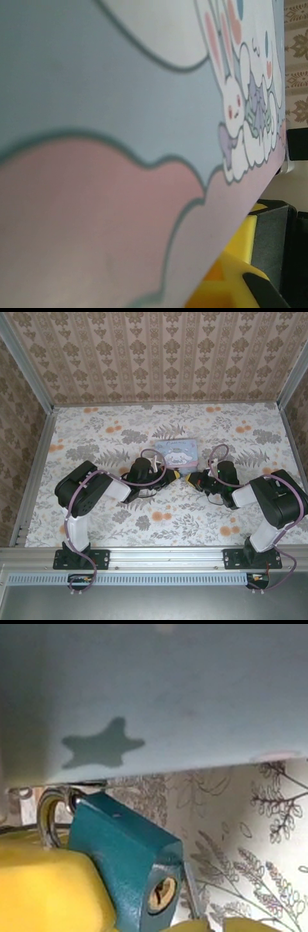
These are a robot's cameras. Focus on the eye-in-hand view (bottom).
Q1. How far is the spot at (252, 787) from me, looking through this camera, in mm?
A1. Around 157 millimetres

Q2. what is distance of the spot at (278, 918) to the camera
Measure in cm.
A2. Around 15.2 centimetres

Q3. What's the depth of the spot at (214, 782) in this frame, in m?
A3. Around 0.181 metres

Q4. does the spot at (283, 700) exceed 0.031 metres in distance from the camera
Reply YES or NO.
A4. YES

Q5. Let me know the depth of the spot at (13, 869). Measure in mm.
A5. Around 117 millimetres

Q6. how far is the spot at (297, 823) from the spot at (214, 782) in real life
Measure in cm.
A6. Around 4.7 centimetres

